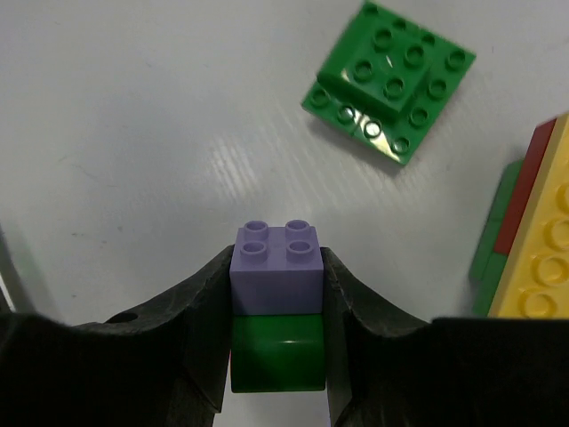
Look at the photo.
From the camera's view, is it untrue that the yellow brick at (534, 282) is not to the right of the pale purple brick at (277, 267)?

yes

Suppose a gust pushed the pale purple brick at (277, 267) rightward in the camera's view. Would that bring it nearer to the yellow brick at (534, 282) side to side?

yes

